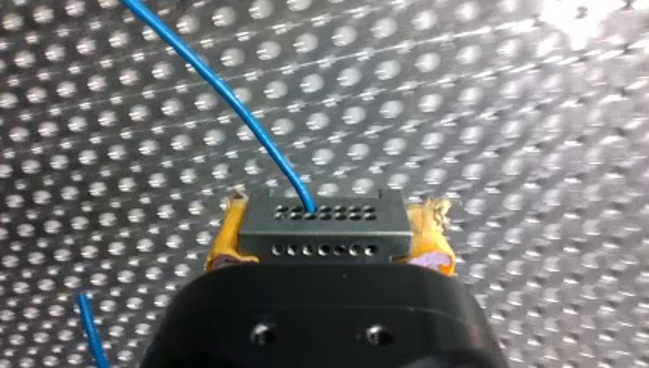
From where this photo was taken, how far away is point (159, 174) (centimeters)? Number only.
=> 27.4
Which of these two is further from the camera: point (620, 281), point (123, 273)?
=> point (123, 273)
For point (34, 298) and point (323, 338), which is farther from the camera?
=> point (34, 298)
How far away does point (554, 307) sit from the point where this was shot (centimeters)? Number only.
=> 26.8
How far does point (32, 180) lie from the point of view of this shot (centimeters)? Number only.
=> 28.7
